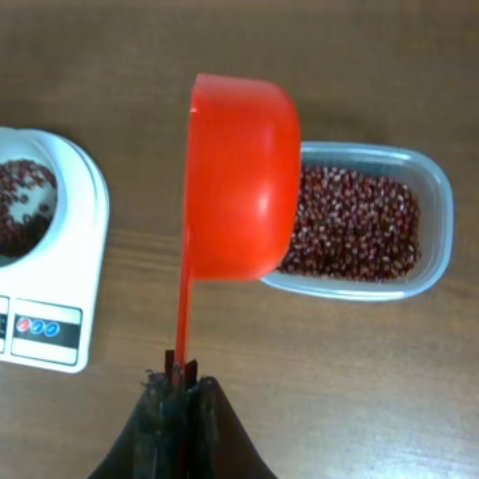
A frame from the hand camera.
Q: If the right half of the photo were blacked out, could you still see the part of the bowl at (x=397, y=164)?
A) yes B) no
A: B)
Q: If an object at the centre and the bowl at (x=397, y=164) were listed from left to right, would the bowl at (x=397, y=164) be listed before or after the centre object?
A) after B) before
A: A)
